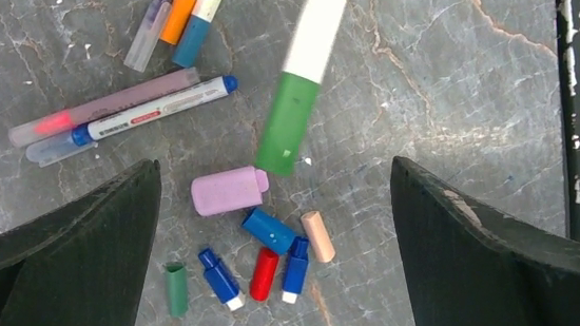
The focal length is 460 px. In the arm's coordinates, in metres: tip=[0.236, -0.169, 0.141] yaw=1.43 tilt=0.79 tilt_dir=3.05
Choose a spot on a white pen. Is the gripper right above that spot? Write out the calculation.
White pen: pixel (76, 141)
Going straight down, the gripper lands at: (274, 169)
Offset right in the image ≈ -0.125 m
Offset up in the image ≈ -0.010 m (measured in the arm's xy plane; from this camera angle, the point appears above the landing spot)
Image right, in the arm's axes = (cos(yaw), sin(yaw)) = (cos(1.43), sin(1.43)) = (0.140, 0.990)
Image up, in the arm's axes = (-sin(yaw), cos(yaw)) = (-0.990, 0.140)
Move = offset right * image right + offset up * image up = -0.125 * (0.140, 0.990) + (-0.010) * (-0.990, 0.140) = (-0.008, -0.125) m
New position = tip + move = (0.236, -0.169) + (-0.008, -0.125) = (0.228, -0.294) m
Distance to move = sqrt((-0.008)^2 + (-0.125)^2) = 0.125 m
Lined up (within 0.02 m)? 0.125 >= 0.02, so no
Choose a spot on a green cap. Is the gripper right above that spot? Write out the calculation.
Green cap: pixel (296, 94)
Going straight down, the gripper lands at: (274, 169)
Offset right in the image ≈ 0.008 m
Offset up in the image ≈ 0.025 m
Image right, in the arm's axes = (cos(yaw), sin(yaw)) = (cos(1.43), sin(1.43)) = (0.140, 0.990)
Image up, in the arm's axes = (-sin(yaw), cos(yaw)) = (-0.990, 0.140)
Move = offset right * image right + offset up * image up = 0.008 * (0.140, 0.990) + 0.025 * (-0.990, 0.140) = (-0.024, 0.011) m
New position = tip + move = (0.236, -0.169) + (-0.024, 0.011) = (0.212, -0.158) m
Distance to move = sqrt((-0.024)^2 + 0.011^2) = 0.026 m
Lined up (within 0.02 m)? 0.026 >= 0.02, so no
